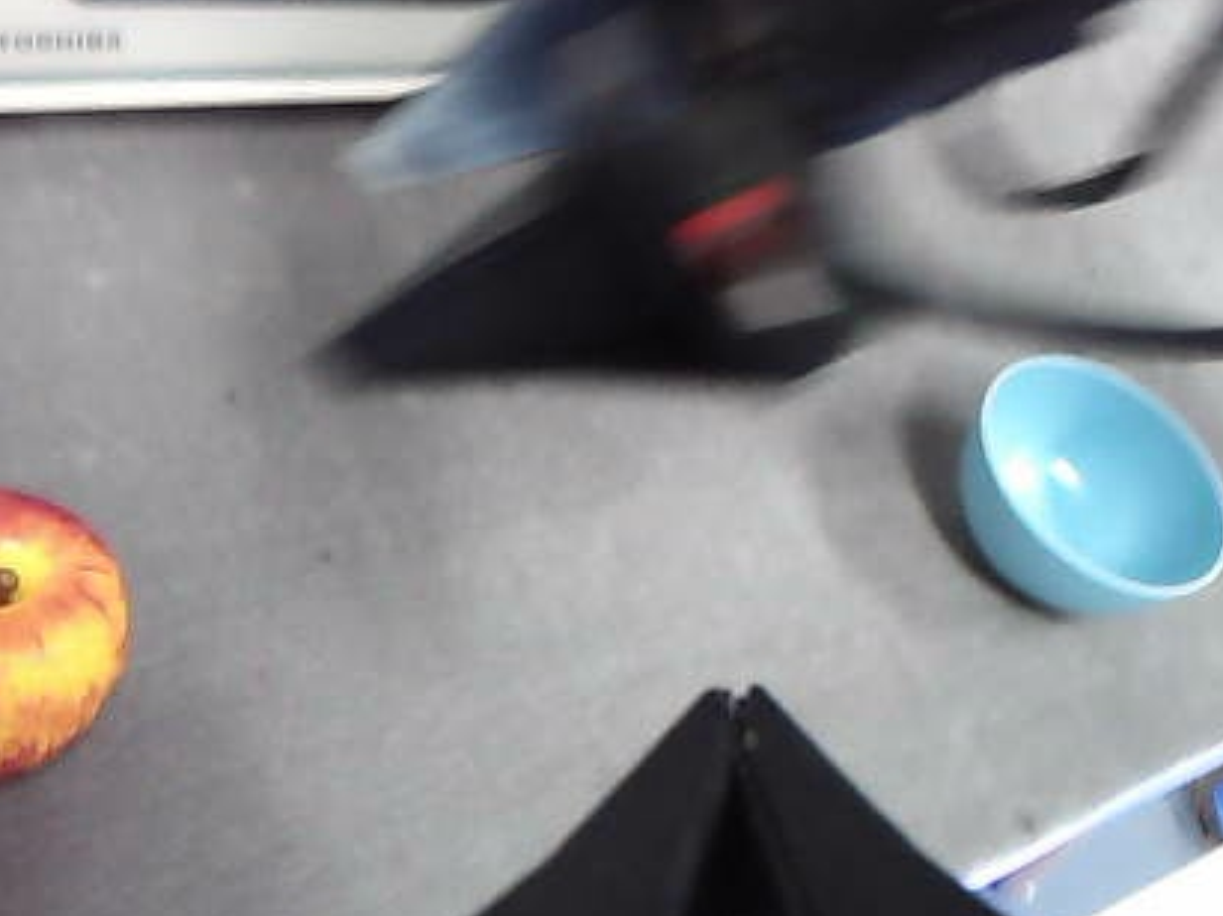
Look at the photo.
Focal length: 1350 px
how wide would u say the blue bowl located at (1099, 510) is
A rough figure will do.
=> 12 cm
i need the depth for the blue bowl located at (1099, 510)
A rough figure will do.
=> 61 cm
